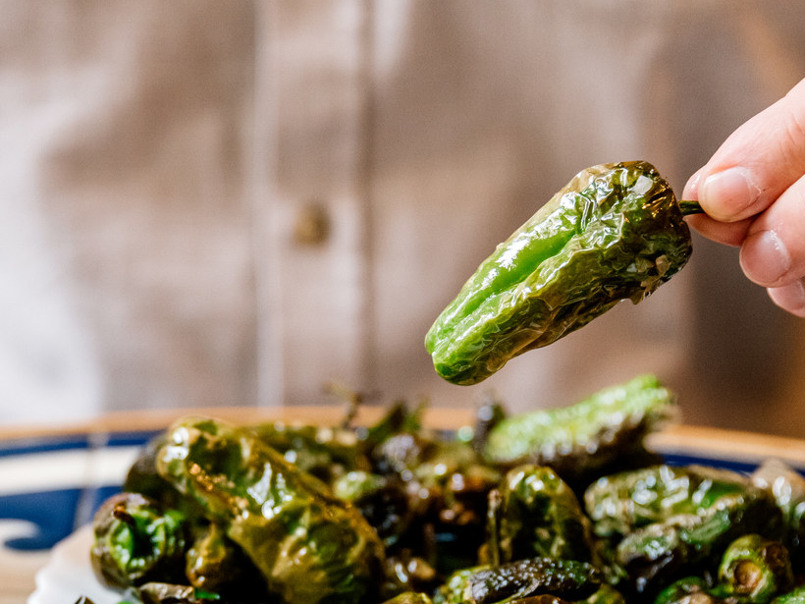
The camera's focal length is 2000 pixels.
is the surface at (x=226, y=121) more distant from the lens than the surface at (x=505, y=293)
(Y/N) -> Y
Camera-to-roasted green pepper located at (x=564, y=269) range? Reply in plain English. -> About 47.1 centimetres.
distance from camera to the surface at (x=748, y=50)? Reply in plain English. -> The camera is 74.1 centimetres from the surface at (x=748, y=50).
How far would I have to move to get from the roasted green pepper located at (x=564, y=269) to the surface at (x=748, y=50) in a straight line? Reply in plain English. -> Roughly 31.5 centimetres in a straight line.
What's the range from the camera to the surface at (x=100, y=73)? Reply in plain English. -> 75.3 centimetres.
how far apart the surface at (x=100, y=73) and the surface at (x=226, y=121)
Reply in plain English. -> Approximately 5.1 centimetres.
